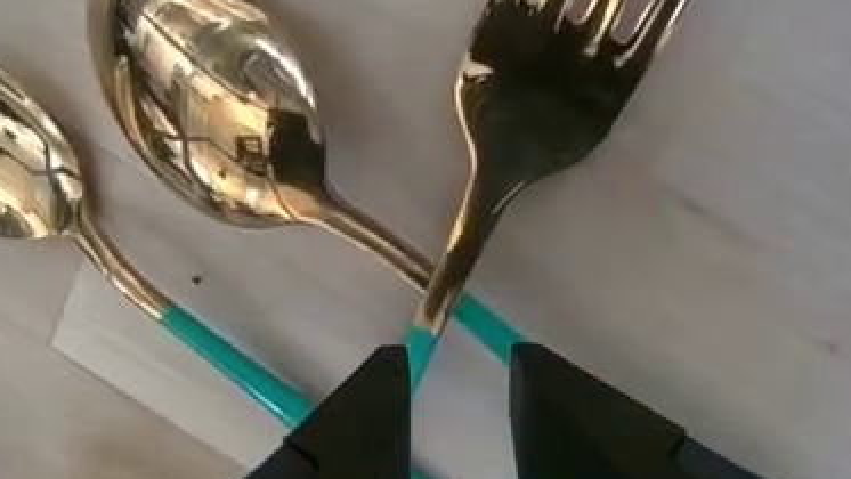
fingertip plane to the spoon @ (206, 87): 0.033 m
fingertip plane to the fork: 0.020 m
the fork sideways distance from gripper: right by 0.014 m
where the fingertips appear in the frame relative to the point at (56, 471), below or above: above
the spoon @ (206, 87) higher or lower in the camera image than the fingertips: higher
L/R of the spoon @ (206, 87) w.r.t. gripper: left
